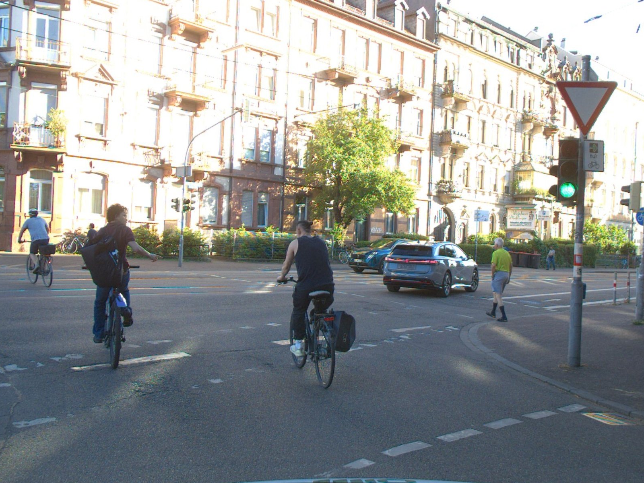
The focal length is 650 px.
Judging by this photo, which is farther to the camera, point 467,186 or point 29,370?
point 467,186

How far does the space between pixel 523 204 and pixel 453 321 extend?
40.1 meters

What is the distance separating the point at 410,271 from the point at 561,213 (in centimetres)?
5242

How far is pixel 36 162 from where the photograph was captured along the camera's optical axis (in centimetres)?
3043

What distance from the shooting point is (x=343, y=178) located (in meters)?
36.8

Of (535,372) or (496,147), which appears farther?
(496,147)

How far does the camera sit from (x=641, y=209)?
13.4 metres

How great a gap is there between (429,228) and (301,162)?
13.7 metres

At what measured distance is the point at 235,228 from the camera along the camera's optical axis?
3768 centimetres

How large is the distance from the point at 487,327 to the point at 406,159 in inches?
1429

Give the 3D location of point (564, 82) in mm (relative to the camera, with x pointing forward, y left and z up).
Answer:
(8980, -3371, 2105)

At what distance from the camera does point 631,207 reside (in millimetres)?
13334

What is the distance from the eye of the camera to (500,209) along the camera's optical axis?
5774 centimetres

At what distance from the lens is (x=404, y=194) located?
127ft

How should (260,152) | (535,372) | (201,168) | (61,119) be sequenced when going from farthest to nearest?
1. (260,152)
2. (201,168)
3. (61,119)
4. (535,372)

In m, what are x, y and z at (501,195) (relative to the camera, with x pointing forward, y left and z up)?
(57.73, -16.02, 3.87)

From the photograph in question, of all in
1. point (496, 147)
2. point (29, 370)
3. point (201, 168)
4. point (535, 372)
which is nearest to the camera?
point (29, 370)

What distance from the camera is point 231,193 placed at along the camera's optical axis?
123ft

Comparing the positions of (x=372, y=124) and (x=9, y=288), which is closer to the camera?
(x=9, y=288)

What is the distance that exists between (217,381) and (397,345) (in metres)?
3.90

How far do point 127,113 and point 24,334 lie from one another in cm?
2593

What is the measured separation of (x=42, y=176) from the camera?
31037 millimetres

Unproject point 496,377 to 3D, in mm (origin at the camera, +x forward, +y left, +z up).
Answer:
(7976, -2147, -1599)
